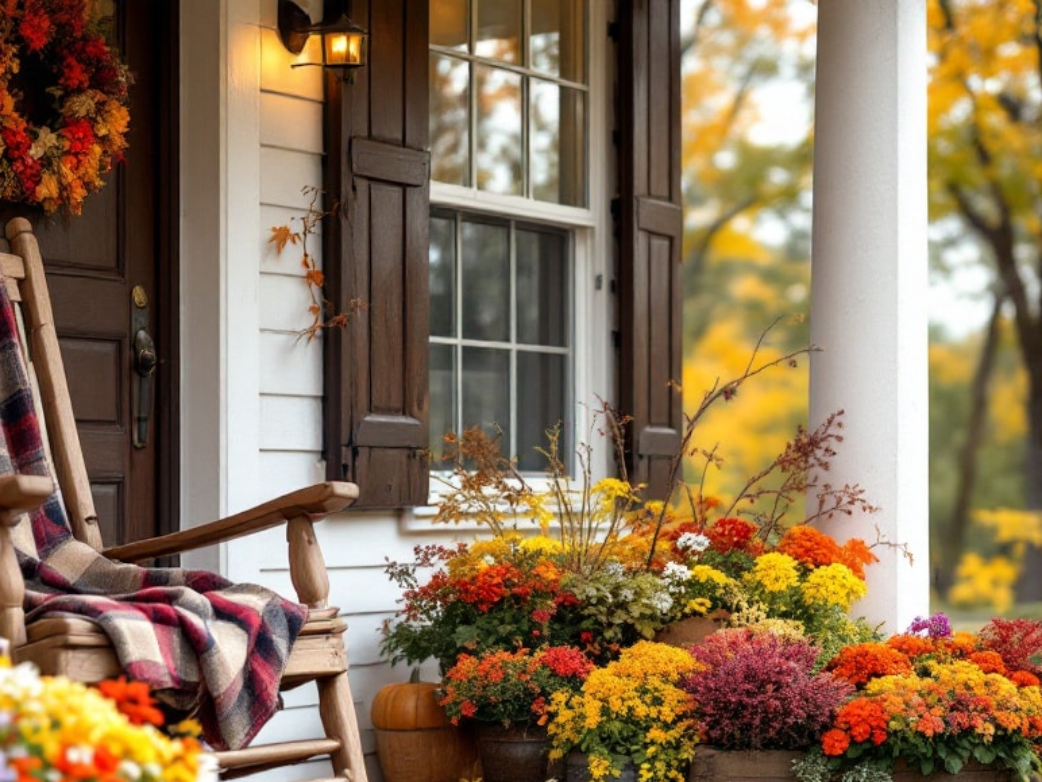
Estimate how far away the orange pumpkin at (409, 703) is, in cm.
385.9
